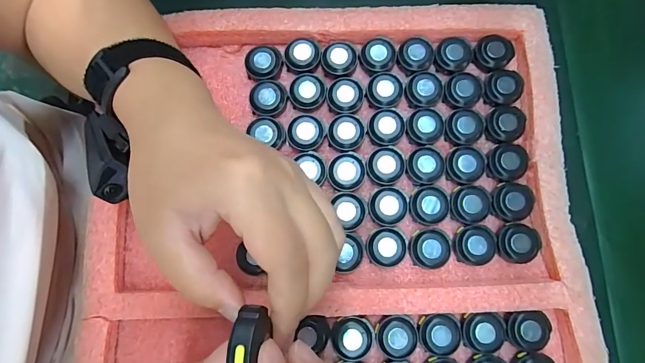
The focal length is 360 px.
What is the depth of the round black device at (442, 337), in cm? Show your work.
Endpoints: (419, 334), (460, 334)
Physical size ≈ 3.0 cm
Size in pixels = 460 - 419 = 41 px
Distance from the camera = focal length × physical size / size in pixels = 360 × 3.0 / 41 = 26.3 cm
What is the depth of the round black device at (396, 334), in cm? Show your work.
Endpoints: (396, 315), (396, 358)
Physical size ≈ 3.1 cm
Size in pixels = 358 - 315 = 43 px
Distance from the camera = focal length × physical size / size in pixels = 360 × 3.1 / 43 = 26.0 cm
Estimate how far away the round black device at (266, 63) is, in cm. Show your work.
Endpoints: (244, 63), (282, 63)
Physical size ≈ 3.1 cm
Size in pixels = 282 - 244 = 38 px
Distance from the camera = focal length × physical size / size in pixels = 360 × 3.1 / 38 = 29.4 cm
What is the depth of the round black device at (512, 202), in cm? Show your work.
Endpoints: (492, 202), (534, 202)
Physical size ≈ 3.2 cm
Size in pixels = 534 - 492 = 42 px
Distance from the camera = focal length × physical size / size in pixels = 360 × 3.2 / 42 = 27.4 cm
